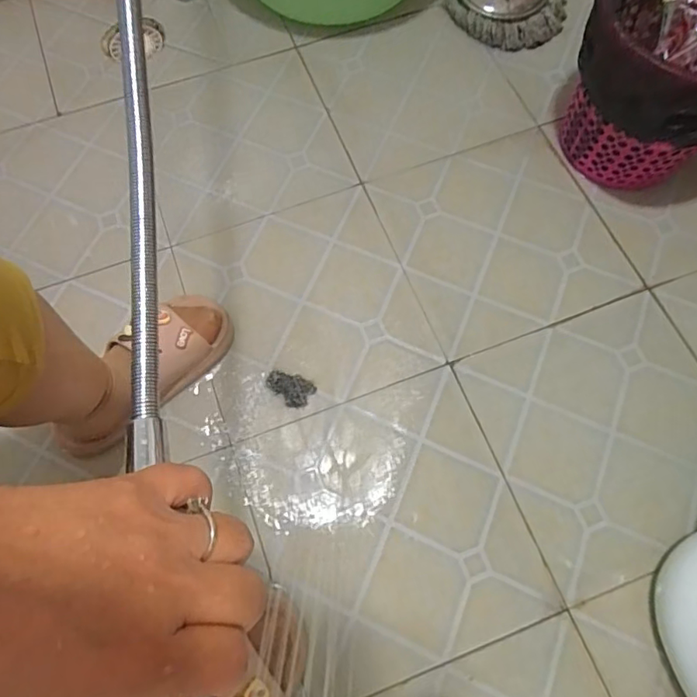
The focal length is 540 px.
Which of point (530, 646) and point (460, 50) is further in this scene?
point (460, 50)

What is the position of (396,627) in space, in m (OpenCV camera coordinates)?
(0.047, 0.299, 0.620)

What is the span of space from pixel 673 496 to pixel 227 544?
2.038 feet

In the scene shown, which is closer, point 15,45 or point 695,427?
point 695,427

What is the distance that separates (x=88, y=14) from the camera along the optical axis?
2.686 ft

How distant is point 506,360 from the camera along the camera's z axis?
71.3cm

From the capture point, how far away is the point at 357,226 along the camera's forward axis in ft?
2.500

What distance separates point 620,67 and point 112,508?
2.335 feet

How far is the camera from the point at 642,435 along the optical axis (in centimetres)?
69.5

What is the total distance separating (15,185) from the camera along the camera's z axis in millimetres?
756

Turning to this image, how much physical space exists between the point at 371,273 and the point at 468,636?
17.43 inches

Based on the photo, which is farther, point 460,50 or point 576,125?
point 460,50

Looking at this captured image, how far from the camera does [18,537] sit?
178 mm

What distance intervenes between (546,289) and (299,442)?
390 millimetres

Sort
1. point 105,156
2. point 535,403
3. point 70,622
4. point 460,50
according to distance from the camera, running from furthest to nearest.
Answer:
point 460,50 > point 105,156 > point 535,403 > point 70,622

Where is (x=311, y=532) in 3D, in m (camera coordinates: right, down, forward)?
(-0.047, 0.209, 0.643)

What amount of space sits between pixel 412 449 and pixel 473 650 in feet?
0.701

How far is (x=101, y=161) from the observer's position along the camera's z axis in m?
0.765

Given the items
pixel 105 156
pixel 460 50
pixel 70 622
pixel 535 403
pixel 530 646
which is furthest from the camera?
pixel 460 50

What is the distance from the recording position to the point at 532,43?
0.864m

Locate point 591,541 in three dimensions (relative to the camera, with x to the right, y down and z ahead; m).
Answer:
(0.271, 0.213, 0.654)

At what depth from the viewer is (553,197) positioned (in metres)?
0.787

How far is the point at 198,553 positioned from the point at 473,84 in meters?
0.857
